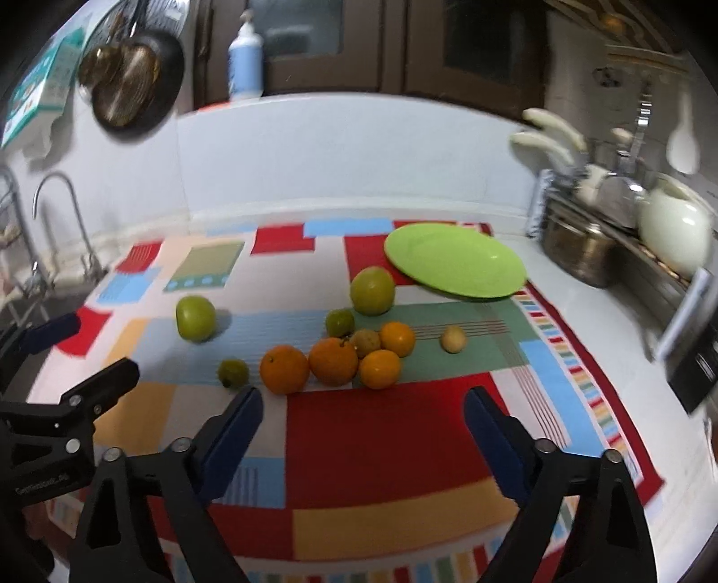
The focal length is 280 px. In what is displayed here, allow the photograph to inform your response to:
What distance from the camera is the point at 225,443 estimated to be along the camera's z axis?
0.074m

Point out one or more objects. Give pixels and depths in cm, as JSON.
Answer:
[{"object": "patchwork cloth", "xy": [382, 440], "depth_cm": 19.2}, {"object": "larger yellow-green fruit", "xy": [371, 290], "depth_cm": 28.2}, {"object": "steel pot", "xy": [579, 251], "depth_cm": 38.1}, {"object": "green apple", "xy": [195, 319], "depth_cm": 23.5}, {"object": "empty green plate", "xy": [454, 260], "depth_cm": 40.6}, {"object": "small green fruit", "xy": [232, 372], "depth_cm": 20.6}]

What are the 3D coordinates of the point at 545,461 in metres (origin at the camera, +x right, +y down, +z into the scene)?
(0.053, 0.045, 0.058)

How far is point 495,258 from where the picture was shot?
0.408 meters

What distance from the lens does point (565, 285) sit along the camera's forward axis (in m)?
0.386

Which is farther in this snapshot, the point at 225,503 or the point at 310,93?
the point at 310,93

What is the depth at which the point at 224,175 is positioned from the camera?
1.333ft

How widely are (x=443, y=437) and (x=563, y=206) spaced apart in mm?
465

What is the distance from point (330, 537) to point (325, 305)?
0.239 meters

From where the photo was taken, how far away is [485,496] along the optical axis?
151 millimetres

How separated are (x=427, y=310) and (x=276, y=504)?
0.251 m

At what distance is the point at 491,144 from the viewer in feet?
1.392

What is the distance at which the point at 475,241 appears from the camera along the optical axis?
0.446 m

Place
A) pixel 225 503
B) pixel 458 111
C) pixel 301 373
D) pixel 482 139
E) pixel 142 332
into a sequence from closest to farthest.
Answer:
1. pixel 225 503
2. pixel 301 373
3. pixel 142 332
4. pixel 458 111
5. pixel 482 139

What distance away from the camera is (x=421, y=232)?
17.89 inches

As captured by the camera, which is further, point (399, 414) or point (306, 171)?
point (306, 171)

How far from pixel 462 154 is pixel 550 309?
321 mm

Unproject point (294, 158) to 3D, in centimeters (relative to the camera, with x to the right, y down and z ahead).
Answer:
(-11.8, -25.6, 41.3)
